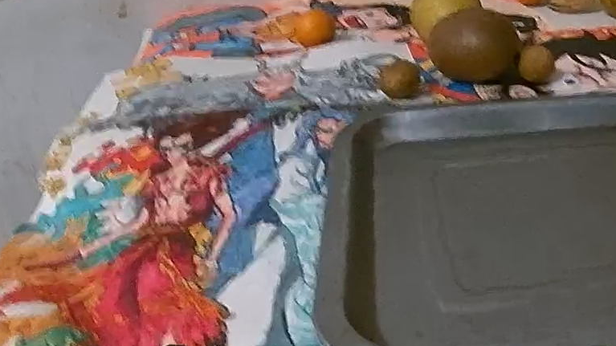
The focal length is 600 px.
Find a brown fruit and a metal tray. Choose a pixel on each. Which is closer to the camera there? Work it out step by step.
Brown fruit: at (471, 42), depth ≈ 39.1 cm
Metal tray: at (525, 234), depth ≈ 26.4 cm
Comparison: 26.4 < 39.1
Closer: metal tray
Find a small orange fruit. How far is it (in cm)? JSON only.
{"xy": [316, 28], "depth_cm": 47.9}
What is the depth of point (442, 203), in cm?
28.9
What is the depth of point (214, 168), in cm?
32.5
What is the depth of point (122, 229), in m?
0.291
